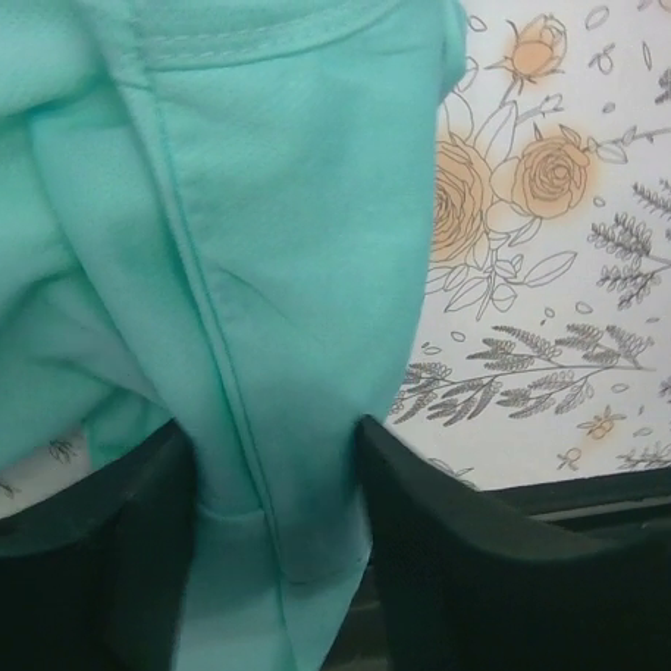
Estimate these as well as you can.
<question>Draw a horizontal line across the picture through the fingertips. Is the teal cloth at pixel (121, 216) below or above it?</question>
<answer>above</answer>
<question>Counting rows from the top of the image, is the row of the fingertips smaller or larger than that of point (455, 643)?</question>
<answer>smaller</answer>
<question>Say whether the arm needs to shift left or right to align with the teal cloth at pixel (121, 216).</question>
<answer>left</answer>
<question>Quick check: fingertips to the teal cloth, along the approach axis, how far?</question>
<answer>1.4 cm</answer>
